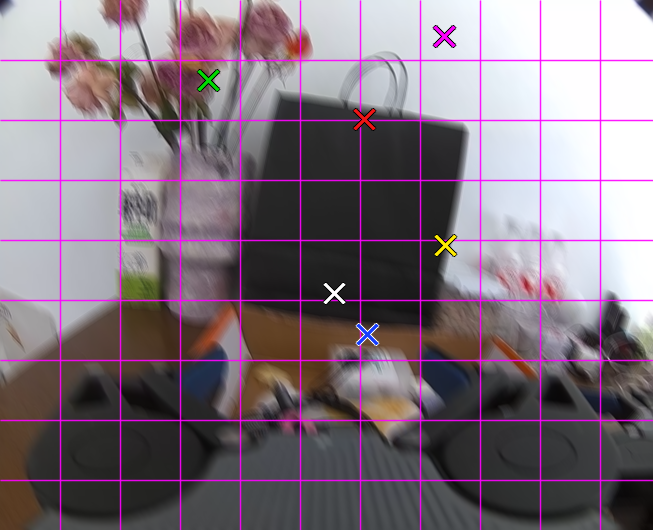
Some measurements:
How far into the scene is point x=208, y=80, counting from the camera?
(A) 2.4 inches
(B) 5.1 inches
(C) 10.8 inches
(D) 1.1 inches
(C)
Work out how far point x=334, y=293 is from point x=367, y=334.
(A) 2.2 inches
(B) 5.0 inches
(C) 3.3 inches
(C)
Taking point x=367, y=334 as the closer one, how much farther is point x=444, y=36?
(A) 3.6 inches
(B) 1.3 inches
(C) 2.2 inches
(C)
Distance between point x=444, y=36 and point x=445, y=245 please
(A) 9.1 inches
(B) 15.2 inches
(B)
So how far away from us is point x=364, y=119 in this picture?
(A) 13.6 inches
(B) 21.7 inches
(A)
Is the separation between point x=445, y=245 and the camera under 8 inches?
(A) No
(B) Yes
(A)
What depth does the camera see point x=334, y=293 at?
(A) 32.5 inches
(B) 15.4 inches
(B)
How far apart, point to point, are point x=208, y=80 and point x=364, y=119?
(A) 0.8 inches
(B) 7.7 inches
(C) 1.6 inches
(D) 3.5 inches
(B)
